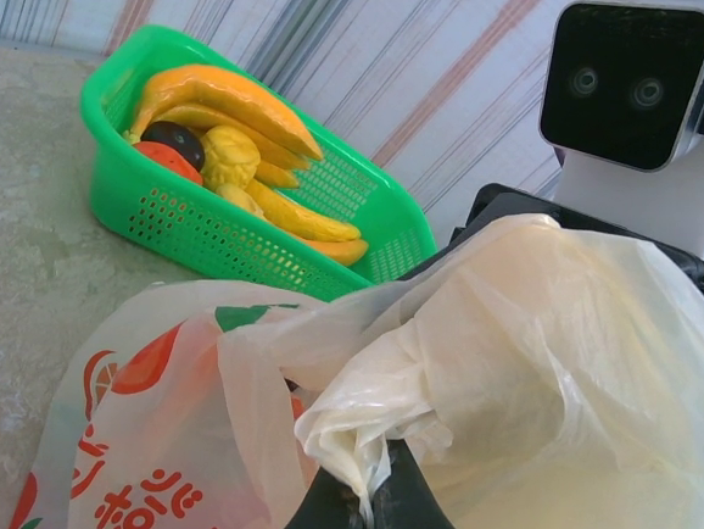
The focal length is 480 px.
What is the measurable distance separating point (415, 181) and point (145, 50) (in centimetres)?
48.2

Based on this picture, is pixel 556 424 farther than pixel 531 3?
No

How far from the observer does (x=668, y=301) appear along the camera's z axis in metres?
0.08

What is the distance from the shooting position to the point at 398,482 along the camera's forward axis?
68 mm

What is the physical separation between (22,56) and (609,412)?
573 millimetres

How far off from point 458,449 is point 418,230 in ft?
1.67

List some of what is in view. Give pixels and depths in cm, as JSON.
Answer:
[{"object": "green basket", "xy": [182, 221], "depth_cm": 36.7}]

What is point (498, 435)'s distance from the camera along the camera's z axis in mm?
93

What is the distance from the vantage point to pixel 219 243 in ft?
1.26

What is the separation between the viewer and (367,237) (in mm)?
635

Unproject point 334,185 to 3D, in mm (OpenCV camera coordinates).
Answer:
(-22, -100, 609)

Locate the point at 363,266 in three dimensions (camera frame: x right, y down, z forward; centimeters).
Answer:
(1.5, 0.3, 61.5)

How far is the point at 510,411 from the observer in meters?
0.09

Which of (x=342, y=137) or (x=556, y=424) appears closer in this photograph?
(x=556, y=424)

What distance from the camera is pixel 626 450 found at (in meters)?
0.09

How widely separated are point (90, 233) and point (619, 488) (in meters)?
0.39

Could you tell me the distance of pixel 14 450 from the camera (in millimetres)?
248
